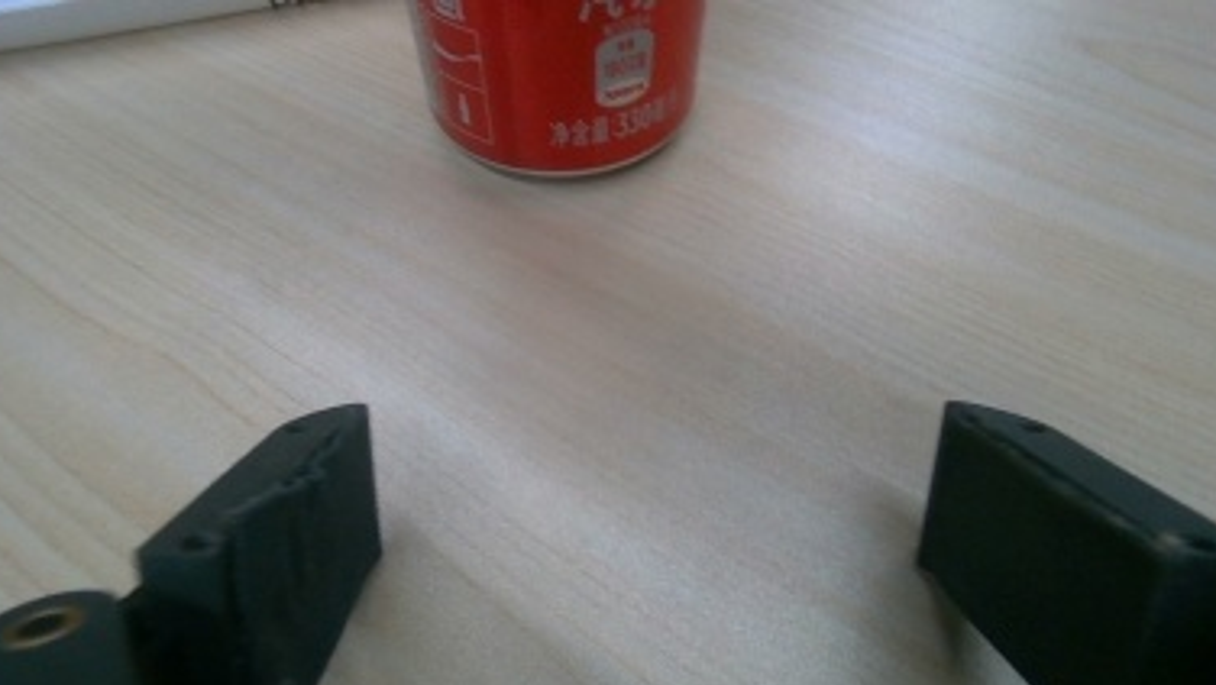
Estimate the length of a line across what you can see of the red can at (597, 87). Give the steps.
Physical size: about 5.1 cm
Opposite edges: (428, 87), (693, 87)
Size in pixels = 693 - 428 = 265 px
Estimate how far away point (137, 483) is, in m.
0.11
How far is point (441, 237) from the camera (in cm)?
13.6
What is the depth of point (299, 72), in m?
0.16
